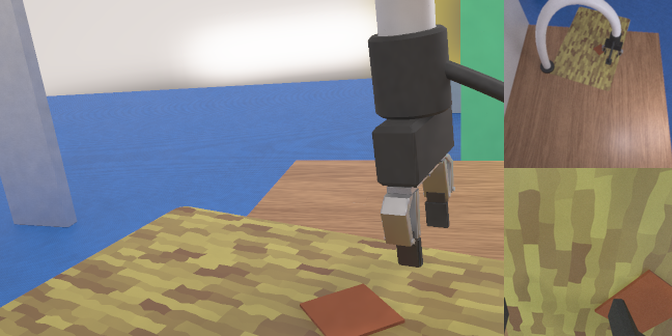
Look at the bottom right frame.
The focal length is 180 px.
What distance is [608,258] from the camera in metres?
0.15

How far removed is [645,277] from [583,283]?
0.170ft

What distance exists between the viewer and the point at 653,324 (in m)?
0.20

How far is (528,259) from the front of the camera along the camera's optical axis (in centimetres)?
13.8

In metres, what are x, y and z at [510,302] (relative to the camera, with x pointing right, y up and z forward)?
(-0.076, -0.051, 0.164)

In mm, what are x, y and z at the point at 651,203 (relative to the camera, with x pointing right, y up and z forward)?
(41, 32, 126)

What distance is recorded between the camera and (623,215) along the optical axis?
0.420 ft

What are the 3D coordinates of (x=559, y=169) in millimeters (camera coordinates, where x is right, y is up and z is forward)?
(-17, 50, 105)

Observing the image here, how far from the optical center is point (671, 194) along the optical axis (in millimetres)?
124

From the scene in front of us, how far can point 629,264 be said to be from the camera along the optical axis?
0.504 ft

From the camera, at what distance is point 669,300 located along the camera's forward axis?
0.591 feet

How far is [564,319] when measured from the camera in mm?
187

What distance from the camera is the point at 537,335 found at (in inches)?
7.85
